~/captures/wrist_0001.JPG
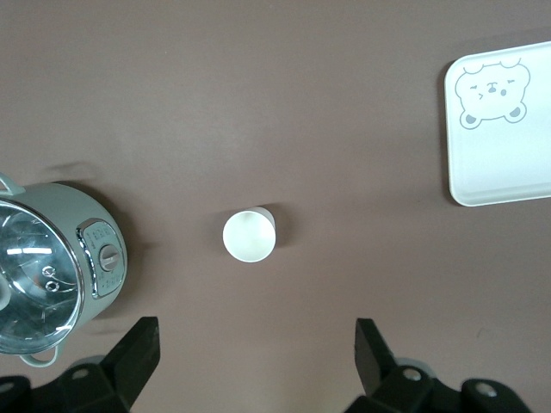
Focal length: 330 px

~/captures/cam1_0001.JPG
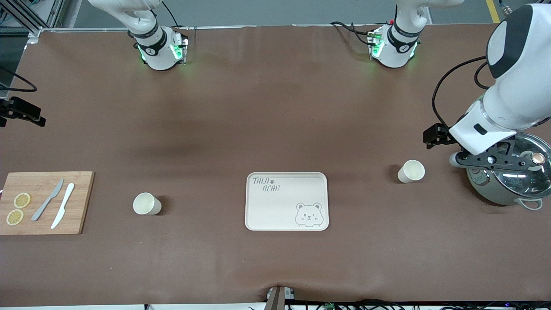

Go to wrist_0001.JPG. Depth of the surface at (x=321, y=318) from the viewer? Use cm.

58.7 cm.

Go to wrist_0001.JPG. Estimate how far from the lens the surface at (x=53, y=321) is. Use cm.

51.6 cm.

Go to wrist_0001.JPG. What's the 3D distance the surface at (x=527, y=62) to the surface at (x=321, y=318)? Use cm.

50.2 cm.

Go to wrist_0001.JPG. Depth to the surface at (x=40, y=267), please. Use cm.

51.1 cm.

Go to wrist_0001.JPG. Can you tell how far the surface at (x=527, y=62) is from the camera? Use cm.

47.3 cm.

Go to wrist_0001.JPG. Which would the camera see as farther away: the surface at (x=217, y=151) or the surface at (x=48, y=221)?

The surface at (x=217, y=151).

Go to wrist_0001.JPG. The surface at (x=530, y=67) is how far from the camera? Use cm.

47.5 cm.

